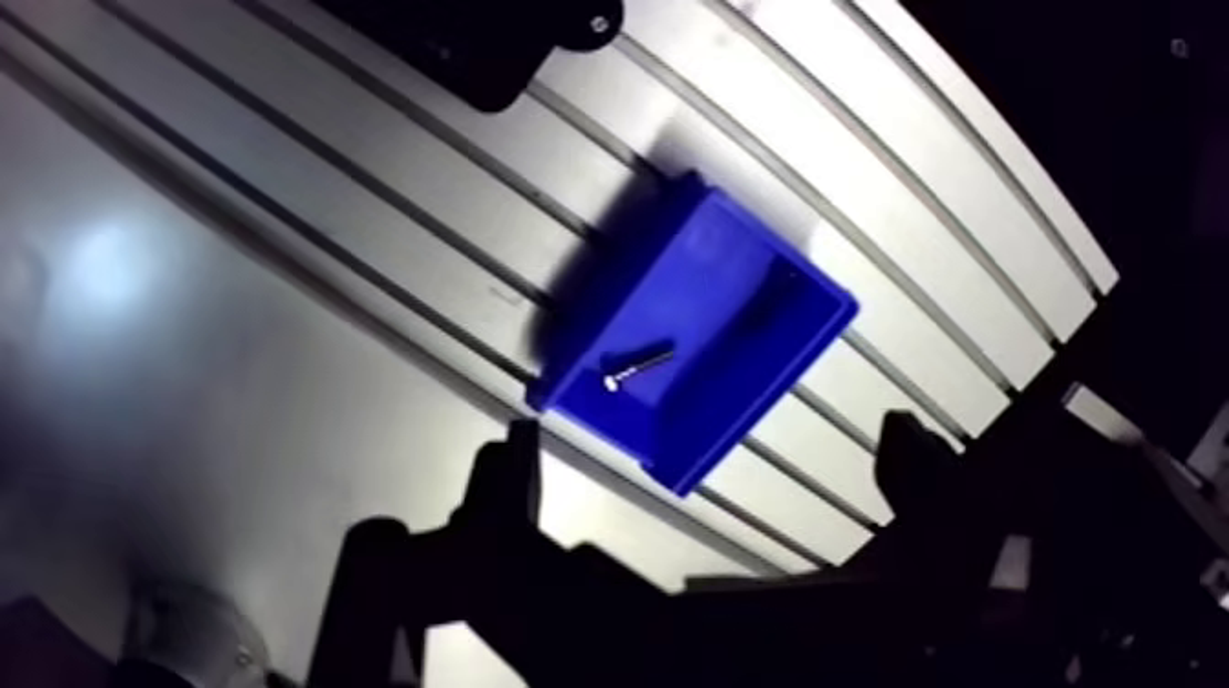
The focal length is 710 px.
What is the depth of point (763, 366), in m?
0.386
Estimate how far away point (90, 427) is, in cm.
46.4
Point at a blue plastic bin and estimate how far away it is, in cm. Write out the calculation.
Position in the image: (613, 438)
Edges: (593, 270), (767, 412)
Size in the image = sqrt((767 - 593)**2 + (412 - 270)**2) = 225 px
Real size ~ 13.2 cm
Distance from the camera = focal length * real size / size in the image = 710 * 13.2 / 225 = 41.7 cm
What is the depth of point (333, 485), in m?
0.477
